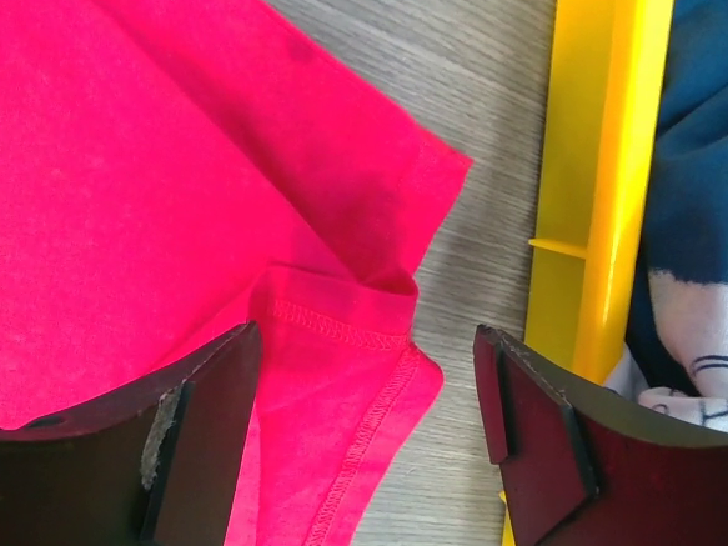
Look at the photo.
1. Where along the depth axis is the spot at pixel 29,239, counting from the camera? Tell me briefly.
164 millimeters.
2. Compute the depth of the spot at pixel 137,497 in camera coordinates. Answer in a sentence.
The spot at pixel 137,497 sits about 76 millimeters away.
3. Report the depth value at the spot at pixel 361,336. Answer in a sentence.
The camera is 174 millimeters from the spot at pixel 361,336.
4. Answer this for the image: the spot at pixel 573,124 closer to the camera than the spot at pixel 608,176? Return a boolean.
False
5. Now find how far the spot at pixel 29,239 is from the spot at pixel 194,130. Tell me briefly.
65 millimeters or so.
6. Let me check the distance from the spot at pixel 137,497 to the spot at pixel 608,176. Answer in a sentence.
I'd say 157 millimeters.
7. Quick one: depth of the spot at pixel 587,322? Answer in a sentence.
The depth is 165 millimeters.
